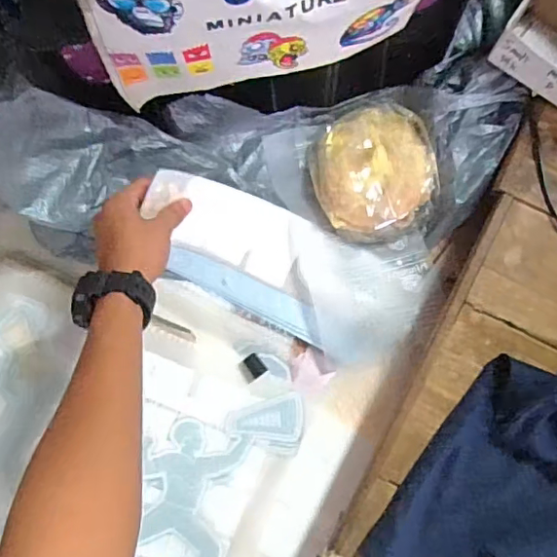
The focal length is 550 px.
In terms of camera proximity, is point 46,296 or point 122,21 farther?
point 46,296

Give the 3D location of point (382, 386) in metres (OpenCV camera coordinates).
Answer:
(0.112, 0.116, 0.597)

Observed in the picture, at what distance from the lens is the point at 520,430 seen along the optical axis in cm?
49.4

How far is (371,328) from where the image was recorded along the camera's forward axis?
23.65 inches

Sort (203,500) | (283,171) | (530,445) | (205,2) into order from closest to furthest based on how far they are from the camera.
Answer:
(205,2) → (530,445) → (203,500) → (283,171)

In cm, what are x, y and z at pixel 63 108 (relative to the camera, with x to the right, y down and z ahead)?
(-19.2, -15.2, 48.8)

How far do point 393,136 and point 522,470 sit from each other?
0.358 m

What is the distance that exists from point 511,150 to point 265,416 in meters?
0.386

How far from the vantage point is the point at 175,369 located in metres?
0.596

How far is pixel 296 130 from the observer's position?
648 mm

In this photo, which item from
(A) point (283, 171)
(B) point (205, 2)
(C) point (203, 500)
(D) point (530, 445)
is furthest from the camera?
(A) point (283, 171)

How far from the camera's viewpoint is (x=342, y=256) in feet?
2.018

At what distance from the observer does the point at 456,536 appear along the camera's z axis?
0.500 meters

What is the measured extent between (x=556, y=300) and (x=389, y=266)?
17.2 cm

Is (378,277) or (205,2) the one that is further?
(378,277)

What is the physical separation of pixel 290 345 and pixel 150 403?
162 millimetres

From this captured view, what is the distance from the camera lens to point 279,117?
2.106 ft

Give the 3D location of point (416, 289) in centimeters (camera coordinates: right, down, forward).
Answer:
(15.1, 1.2, 60.0)

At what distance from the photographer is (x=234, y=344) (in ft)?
1.996

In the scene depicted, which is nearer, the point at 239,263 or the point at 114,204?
the point at 114,204

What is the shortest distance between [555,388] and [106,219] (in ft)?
1.413

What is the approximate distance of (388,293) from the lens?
600mm

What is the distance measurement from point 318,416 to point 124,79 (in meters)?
0.393
